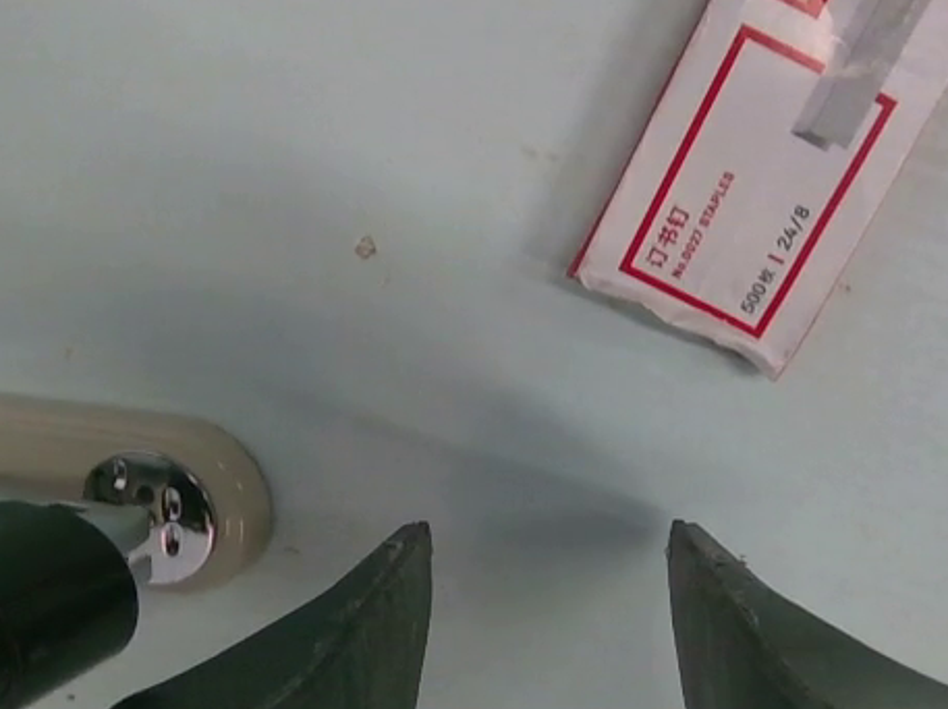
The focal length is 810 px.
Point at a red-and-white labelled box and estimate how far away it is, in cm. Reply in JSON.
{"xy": [830, 42], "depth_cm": 11.7}
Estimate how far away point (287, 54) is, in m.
0.139
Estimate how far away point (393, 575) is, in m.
0.120
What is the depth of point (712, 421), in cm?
15.1
